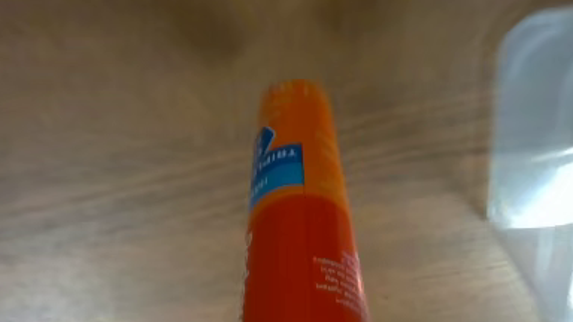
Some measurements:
is point column 79, row 187 further away than 500 millimetres from cam
Answer:
No
Looking at this photo, is point column 275, row 40 or point column 548, row 218 farther from where the picture was taken?
Answer:
Point column 548, row 218
Give me the depth of point column 420, row 178. I need it in millimetres.
Answer:
239 millimetres
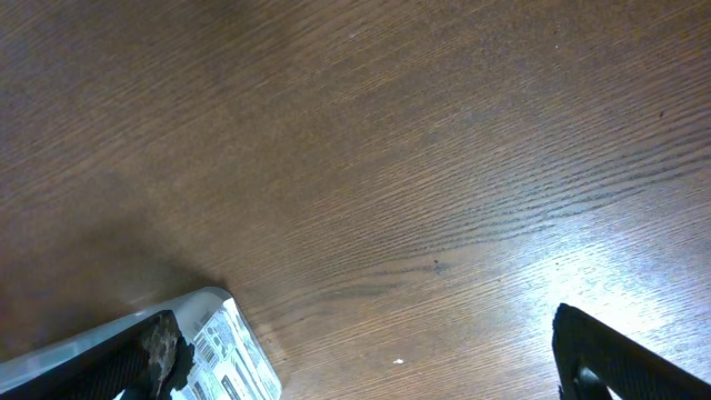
is point column 697, row 160 further away than 100 millimetres from cam
Answer:
Yes
Looking at this photo, is point column 230, row 261 or point column 504, row 108 farther from where the picture was taken?
Answer:
Point column 230, row 261
Give me the depth of point column 456, row 146. I need it in millimetres.
Answer:
237 millimetres
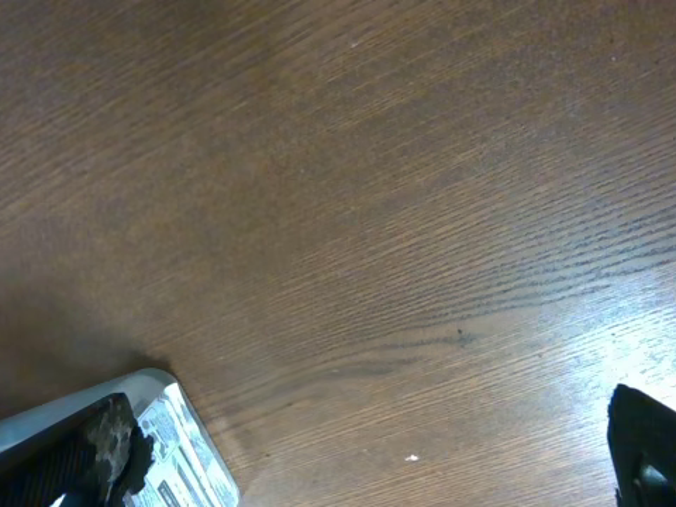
is point column 486, row 330 further away than 400 millimetres from cam
Answer:
No
Give me the depth of point column 572, row 269. I need it in millimetres.
Answer:
239 millimetres
